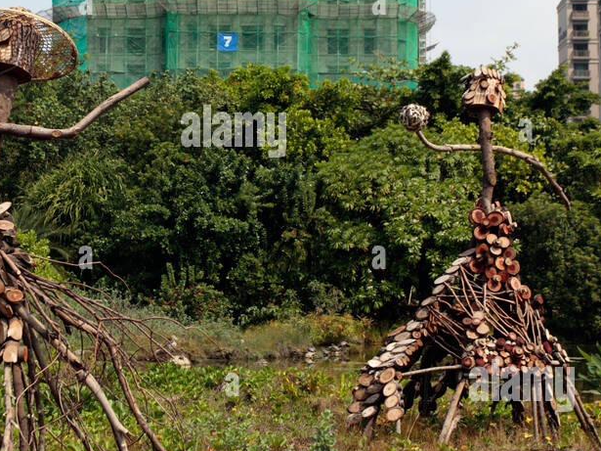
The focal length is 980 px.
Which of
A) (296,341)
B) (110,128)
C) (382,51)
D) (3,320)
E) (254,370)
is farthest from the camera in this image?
(382,51)

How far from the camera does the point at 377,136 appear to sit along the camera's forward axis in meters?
21.5

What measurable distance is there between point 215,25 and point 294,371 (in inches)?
1007

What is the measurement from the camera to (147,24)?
38.2 m

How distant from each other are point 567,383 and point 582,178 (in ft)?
46.6

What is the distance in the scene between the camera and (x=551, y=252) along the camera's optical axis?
762 inches

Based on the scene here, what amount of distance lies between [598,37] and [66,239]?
6371 cm

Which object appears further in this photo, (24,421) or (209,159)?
(209,159)

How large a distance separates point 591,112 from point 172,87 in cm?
6150

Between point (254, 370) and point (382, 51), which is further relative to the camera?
point (382, 51)

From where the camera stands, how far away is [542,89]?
24.0 meters

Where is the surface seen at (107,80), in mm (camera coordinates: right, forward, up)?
(-5357, 26687, 4003)

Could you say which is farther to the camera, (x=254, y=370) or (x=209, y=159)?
(x=209, y=159)

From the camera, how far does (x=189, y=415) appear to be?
908cm

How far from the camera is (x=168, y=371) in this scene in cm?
1189

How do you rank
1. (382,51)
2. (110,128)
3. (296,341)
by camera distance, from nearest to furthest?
(296,341), (110,128), (382,51)

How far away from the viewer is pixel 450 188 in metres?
19.7

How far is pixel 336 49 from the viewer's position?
3948 centimetres

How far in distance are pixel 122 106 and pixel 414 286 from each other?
8889 mm

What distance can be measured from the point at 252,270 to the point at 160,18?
2034cm

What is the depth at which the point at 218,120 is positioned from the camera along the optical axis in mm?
22084

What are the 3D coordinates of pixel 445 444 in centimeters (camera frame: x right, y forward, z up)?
(109, 765, -166)

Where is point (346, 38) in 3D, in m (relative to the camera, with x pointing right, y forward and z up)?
(1.85, 39.43, 7.54)
